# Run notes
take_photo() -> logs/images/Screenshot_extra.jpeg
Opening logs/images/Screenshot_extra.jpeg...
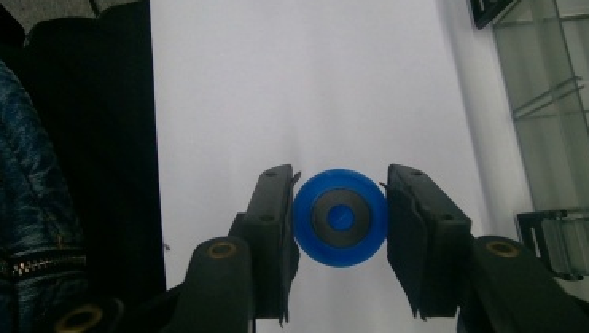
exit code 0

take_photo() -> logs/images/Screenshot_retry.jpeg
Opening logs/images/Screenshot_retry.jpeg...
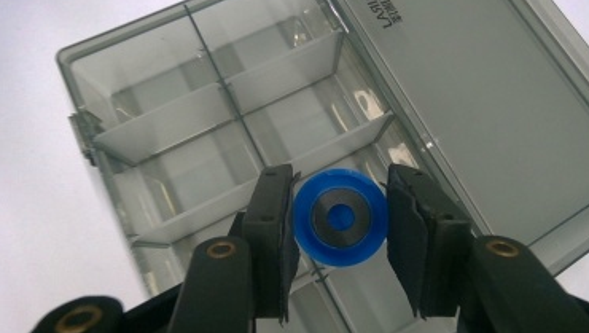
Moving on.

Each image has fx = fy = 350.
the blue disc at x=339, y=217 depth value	3 inches
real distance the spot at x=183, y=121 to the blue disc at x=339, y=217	5 inches
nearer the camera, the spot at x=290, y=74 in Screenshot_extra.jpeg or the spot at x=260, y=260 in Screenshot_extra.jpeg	the spot at x=260, y=260 in Screenshot_extra.jpeg
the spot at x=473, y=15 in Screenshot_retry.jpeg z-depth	8 inches
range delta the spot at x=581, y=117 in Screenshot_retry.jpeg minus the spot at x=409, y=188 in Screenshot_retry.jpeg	4 inches
